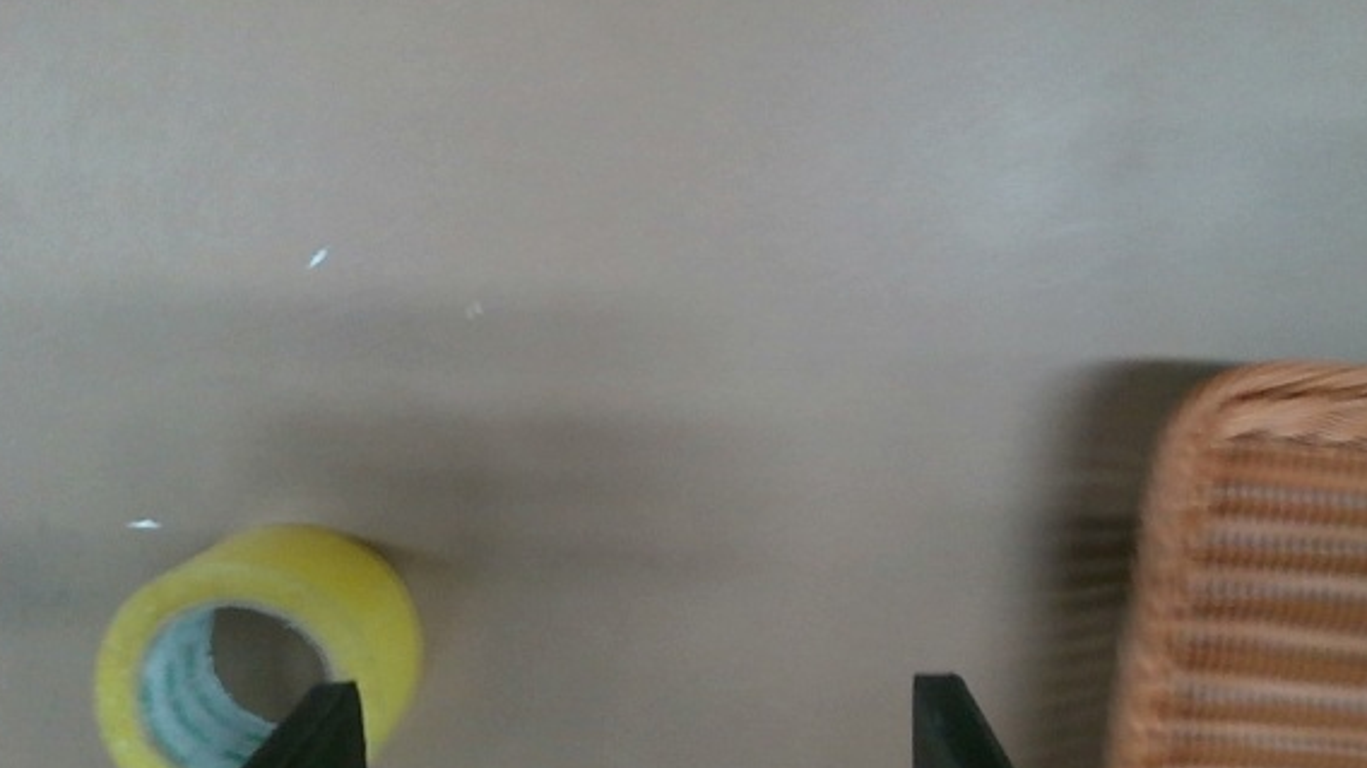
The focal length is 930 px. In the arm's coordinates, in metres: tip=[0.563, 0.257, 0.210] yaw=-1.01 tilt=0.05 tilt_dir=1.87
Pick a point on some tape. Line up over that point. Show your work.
Tape: at (174, 725)
Where the gripper would land: (696, 451)
Offset right in the picture ~ -0.194 m
Offset up in the picture ~ -0.094 m
Picture right, in the arm's axes = (cos(yaw), sin(yaw)) = (cos(-1.01), sin(-1.01)) = (0.532, -0.847)
Picture up, in the arm's axes = (-sin(yaw), cos(yaw)) = (0.847, 0.532)
Move = offset right * picture right + offset up * picture up = -0.194 * (0.532, -0.847) + (-0.094) * (0.847, 0.532) = (-0.183, 0.114) m
Goal = tip + move = (0.563, 0.257) + (-0.183, 0.114) = (0.380, 0.371) m
Distance to move = sqrt((-0.183)**2 + 0.114**2) = 0.216 m
Lined up already (within 0.02 m)? 0.216 >= 0.02, so no
